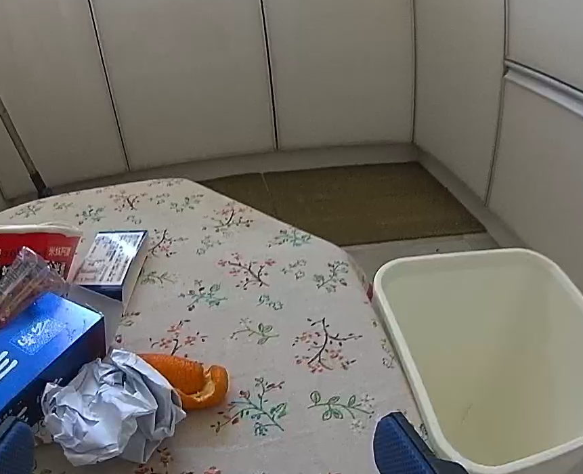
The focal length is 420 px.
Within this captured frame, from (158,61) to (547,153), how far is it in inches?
33.91

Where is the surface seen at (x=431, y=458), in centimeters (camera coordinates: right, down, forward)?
(3.4, 4.7, 8.1)

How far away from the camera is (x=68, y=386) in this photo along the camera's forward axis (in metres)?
0.205

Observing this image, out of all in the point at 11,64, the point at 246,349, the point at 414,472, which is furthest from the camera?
the point at 11,64

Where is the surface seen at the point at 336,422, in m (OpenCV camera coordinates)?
(0.032, 0.116, 0.249)

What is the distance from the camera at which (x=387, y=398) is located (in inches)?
10.34

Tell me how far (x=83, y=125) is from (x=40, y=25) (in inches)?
11.83

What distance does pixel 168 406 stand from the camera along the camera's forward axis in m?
0.208

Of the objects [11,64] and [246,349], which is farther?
[11,64]

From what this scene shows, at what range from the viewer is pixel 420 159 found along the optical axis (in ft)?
3.993

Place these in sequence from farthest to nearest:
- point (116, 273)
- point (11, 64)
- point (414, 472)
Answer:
1. point (11, 64)
2. point (116, 273)
3. point (414, 472)

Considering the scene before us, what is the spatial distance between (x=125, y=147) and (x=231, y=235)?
0.726 m

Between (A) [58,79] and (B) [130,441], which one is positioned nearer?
(B) [130,441]

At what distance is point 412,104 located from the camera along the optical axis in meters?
1.115

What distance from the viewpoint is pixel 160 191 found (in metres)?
0.523

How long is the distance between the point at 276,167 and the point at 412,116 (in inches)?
16.67

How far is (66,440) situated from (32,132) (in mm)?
1016

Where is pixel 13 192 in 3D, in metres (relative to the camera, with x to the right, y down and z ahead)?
(-0.778, -0.157, 1.002)

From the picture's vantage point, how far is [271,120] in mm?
1075

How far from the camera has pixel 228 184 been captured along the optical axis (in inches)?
44.74

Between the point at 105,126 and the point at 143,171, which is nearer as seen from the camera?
the point at 105,126

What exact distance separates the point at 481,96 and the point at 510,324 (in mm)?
562

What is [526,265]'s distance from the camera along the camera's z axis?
1.326 ft
